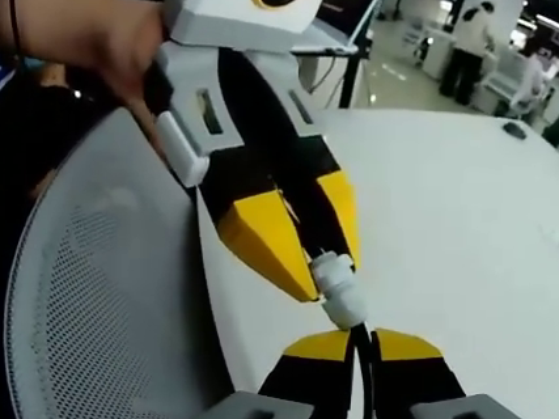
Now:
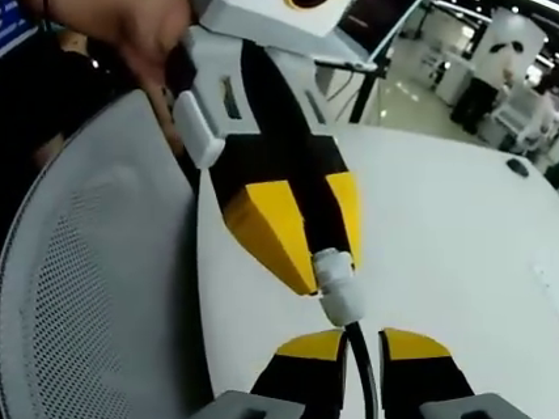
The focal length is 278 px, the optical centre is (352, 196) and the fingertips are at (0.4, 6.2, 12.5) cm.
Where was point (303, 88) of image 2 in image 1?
[286, 88]
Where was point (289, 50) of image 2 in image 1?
[268, 51]
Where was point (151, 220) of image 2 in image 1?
[152, 236]
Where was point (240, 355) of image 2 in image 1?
[257, 349]
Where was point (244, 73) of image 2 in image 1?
[222, 84]
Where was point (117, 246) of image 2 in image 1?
[121, 266]
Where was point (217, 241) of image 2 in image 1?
[220, 250]
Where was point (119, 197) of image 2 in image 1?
[117, 218]
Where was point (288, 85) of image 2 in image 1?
[270, 87]
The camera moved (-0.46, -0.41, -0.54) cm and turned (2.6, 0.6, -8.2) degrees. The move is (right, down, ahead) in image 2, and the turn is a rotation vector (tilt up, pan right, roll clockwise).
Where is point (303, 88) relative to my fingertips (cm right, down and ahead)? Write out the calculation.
In image 1: (286, 88)
Lens distortion: small
Without the rotation = (286, 88) rotated by (-2.6, -0.6, 8.2) degrees = (299, 94)
Disparity in y = 94 − 88 = 6 px, too small to triangulate
Depth ≈ 15.1 cm
Right of the camera ≈ -2.9 cm
Down from the camera ≈ -6.3 cm
From the fingertips = (right, down, depth) − fingertips = (-2.9, -6.3, 15.1) − (0.4, 6.2, 12.5) = (-3.3, -12.5, 2.6) cm
If I closed now, would that point be between the fingertips? no
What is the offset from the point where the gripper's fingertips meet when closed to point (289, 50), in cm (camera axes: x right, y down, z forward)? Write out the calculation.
In image 1: (268, 51)
Lens distortion: too large to triangulate
Depth ≈ 15.2 cm
Right of the camera ≈ -3.9 cm
Down from the camera ≈ -9.1 cm
From the fingertips = (right, down, depth) − fingertips = (-3.9, -9.1, 15.2) − (0.4, 6.2, 12.5) = (-4.3, -15.3, 2.7) cm
If I closed now, would that point be between the fingertips? no
